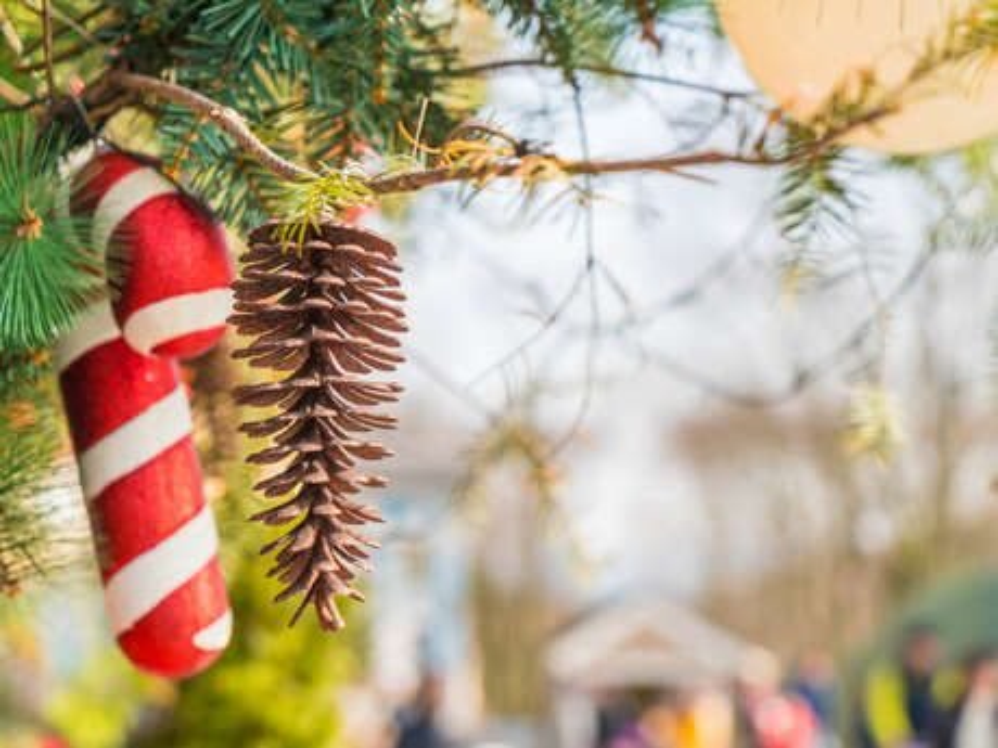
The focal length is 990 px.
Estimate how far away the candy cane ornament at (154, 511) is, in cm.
58.6
